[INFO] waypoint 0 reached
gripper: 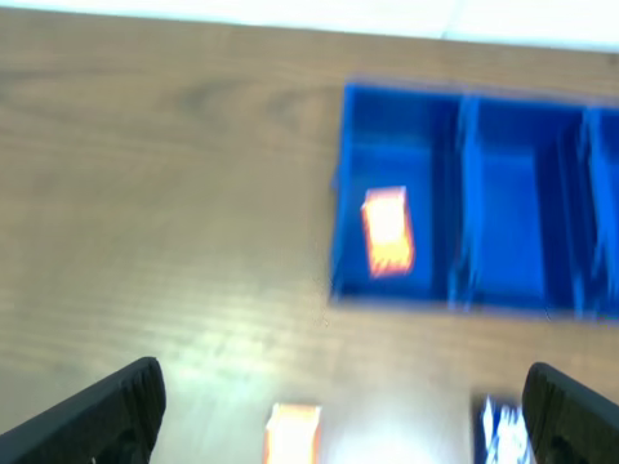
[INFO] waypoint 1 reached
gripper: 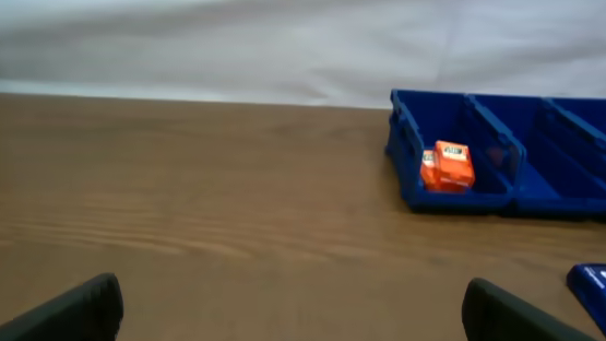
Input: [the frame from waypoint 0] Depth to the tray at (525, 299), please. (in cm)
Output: approximately 34.1 cm
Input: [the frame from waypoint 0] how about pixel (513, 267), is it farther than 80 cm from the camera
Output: no
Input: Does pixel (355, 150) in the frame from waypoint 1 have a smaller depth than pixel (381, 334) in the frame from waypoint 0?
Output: no
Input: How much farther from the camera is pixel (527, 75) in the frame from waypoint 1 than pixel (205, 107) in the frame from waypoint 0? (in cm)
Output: 15.6 cm
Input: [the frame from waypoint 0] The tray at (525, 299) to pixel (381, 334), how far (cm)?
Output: approximately 12.6 cm
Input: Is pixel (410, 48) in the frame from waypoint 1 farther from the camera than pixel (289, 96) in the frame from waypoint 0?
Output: yes
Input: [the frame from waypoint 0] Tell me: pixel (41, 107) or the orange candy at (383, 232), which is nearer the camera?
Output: the orange candy at (383, 232)
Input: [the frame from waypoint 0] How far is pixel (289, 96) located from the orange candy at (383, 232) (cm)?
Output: approximately 17.2 cm
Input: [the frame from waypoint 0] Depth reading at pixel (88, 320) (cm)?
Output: approximately 34.6 cm
